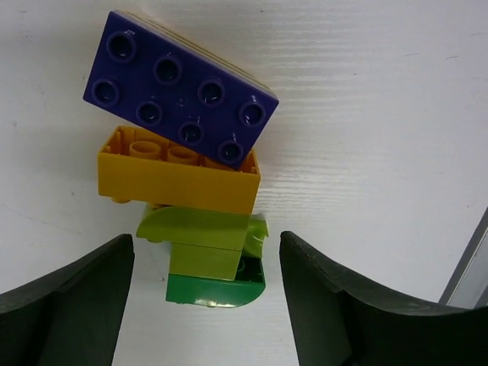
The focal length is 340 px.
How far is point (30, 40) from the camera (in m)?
0.133
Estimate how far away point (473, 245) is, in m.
0.194
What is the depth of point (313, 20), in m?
0.130
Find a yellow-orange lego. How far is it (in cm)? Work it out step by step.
Pixel: (142, 166)
Opposite edges: (98, 159), (257, 190)
Size in pixels = sqrt((257 - 98)^2 + (190 - 159)^2) = 162 px
Actual size ≈ 6.2 cm
Distance = focal length * actual size / size in pixels = 340 * 6.2 / 162 = 13.0 cm
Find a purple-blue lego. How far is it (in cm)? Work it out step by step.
Pixel: (149, 79)
Opposite edges: (96, 52), (262, 128)
Size in pixels = sqrt((262 - 96)^2 + (128 - 52)^2) = 183 px
Actual size ≈ 6.1 cm
Distance = focal length * actual size / size in pixels = 340 * 6.1 / 183 = 11.3 cm
